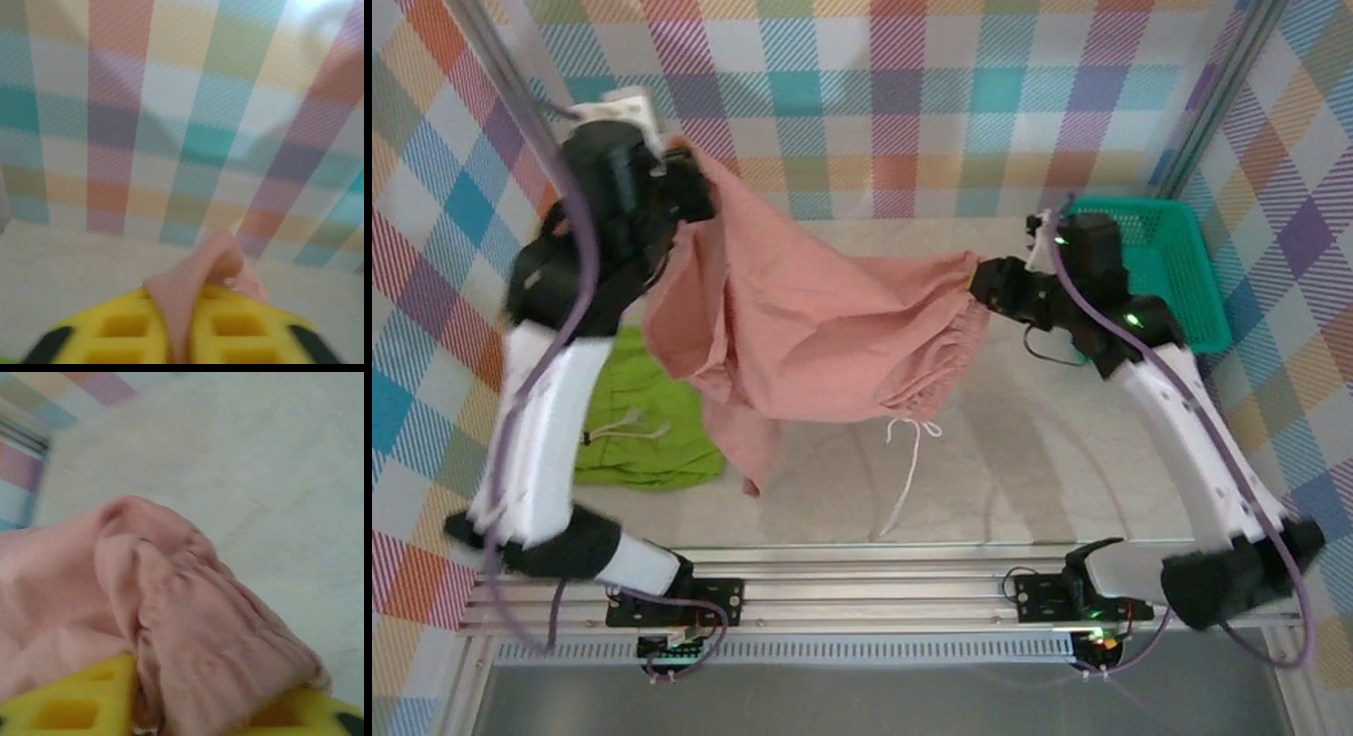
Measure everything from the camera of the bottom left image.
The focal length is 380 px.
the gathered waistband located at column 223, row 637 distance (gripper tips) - 3 cm
